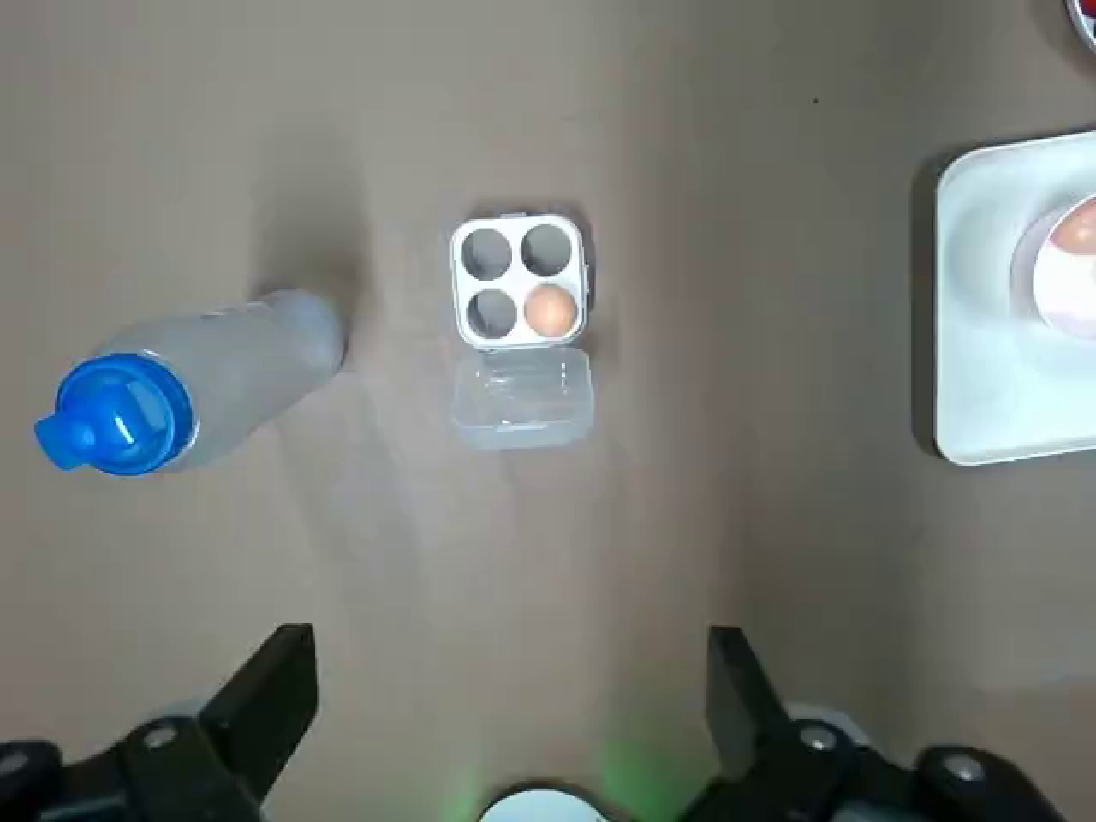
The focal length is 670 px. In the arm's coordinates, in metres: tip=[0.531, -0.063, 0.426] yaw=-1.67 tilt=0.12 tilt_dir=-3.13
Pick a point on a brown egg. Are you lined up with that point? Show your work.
Brown egg: at (550, 307)
Spot straight below the gripper: (541, 367)
Error right in the picture ≈ 0.007 m
Error up in the picture ≈ 0.048 m
Picture right, in the arm's axes = (cos(yaw), sin(yaw)) = (cos(-1.67), sin(-1.67)) = (-0.099, -0.995)
Picture up, in the arm's axes = (-sin(yaw), cos(yaw)) = (0.995, -0.099)
Move = error right × picture right + error up × picture up = 0.007 × (-0.099, -0.995) + 0.048 × (0.995, -0.099) = (0.047, -0.012) m
Goal = tip + move = (0.531, -0.063) + (0.047, -0.012) = (0.578, -0.075) m
Distance to move = √(0.047² + (-0.012)²) = 0.049 m
Lined up (within 0.02 m)? 0.049 ≥ 0.02, so no
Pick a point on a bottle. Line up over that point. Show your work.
Bottle: at (173, 393)
Spot straight below the gripper: (541, 367)
Error right in the picture ≈ -0.188 m
Error up in the picture ≈ 0.019 m, ignoring height (the point only appears below the landing spot because of the viewpoint)
Picture right, in the arm's axes = (cos(yaw), sin(yaw)) = (cos(-1.67), sin(-1.67)) = (-0.099, -0.995)
Picture up, in the arm's axes = (-sin(yaw), cos(yaw)) = (0.995, -0.099)
Move = error right × picture right + error up × picture up = -0.188 × (-0.099, -0.995) + 0.019 × (0.995, -0.099) = (0.038, 0.185) m
Goal = tip + move = (0.531, -0.063) + (0.038, 0.185) = (0.569, 0.122) m
Distance to move = √(0.038² + 0.185²) = 0.189 m
Lined up to begin with (within 0.02 m)? 0.189 ≥ 0.02, so no
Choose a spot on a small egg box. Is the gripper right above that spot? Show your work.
Small egg box: at (511, 256)
Spot straight below the gripper: (541, 367)
Error right in the picture ≈ -0.023 m
Error up in the picture ≈ 0.086 m
Picture right, in the arm's axes = (cos(yaw), sin(yaw)) = (cos(-1.67), sin(-1.67)) = (-0.099, -0.995)
Picture up, in the arm's axes = (-sin(yaw), cos(yaw)) = (0.995, -0.099)
Move = error right × picture right + error up × picture up = -0.023 × (-0.099, -0.995) + 0.086 × (0.995, -0.099) = (0.088, 0.014) m
Goal = tip + move = (0.531, -0.063) + (0.088, 0.014) = (0.619, -0.049) m
Distance to move = √(0.088² + 0.014²) = 0.089 m
Lined up (within 0.02 m)? 0.089 ≥ 0.02, so no
